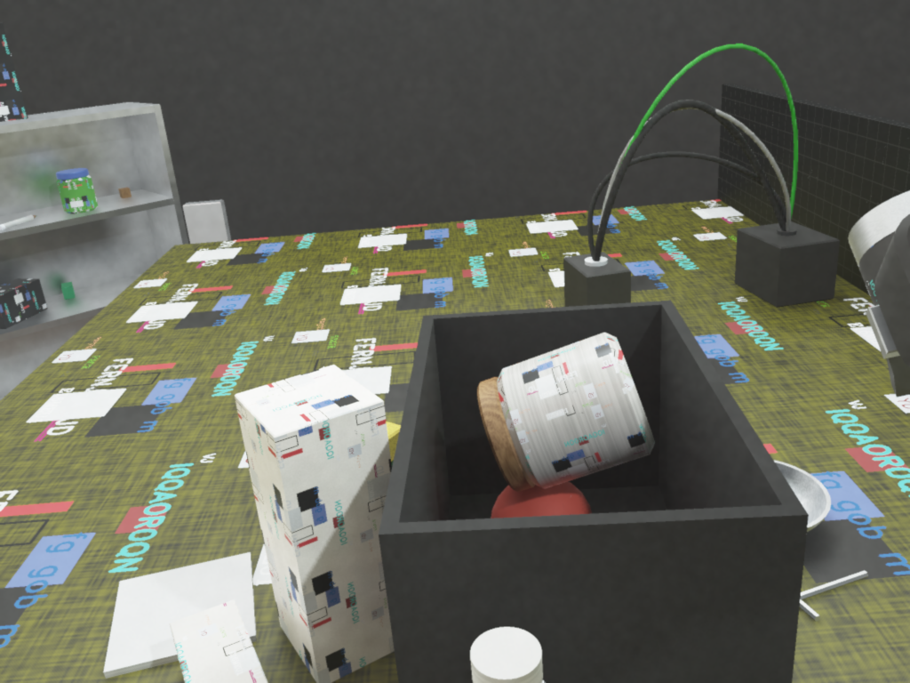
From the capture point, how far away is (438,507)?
603mm

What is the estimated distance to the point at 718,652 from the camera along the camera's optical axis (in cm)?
40.6

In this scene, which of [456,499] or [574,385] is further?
[456,499]

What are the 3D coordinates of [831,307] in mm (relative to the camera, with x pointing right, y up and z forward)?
(496, 45, 1070)

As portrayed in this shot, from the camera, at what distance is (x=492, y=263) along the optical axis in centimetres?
137.6

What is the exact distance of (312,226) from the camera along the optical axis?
3339 mm

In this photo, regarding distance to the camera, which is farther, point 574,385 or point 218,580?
point 218,580

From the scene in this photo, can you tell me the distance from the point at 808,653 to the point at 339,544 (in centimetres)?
30.7

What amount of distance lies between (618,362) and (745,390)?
40.5 centimetres

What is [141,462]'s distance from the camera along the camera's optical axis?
826mm

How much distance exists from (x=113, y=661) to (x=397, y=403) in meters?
0.417

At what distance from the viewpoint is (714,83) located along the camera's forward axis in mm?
3000

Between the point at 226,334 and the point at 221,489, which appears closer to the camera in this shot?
the point at 221,489

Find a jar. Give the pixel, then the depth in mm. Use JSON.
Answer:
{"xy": [564, 414], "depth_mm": 517}

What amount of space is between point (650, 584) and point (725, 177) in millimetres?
1384

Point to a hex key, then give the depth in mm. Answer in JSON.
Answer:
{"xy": [826, 589], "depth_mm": 569}

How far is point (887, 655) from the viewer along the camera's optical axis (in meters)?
0.513

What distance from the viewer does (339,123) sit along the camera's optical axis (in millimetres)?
3171

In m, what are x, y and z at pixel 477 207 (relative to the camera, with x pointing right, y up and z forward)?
(0.091, 0.535, 3.251)
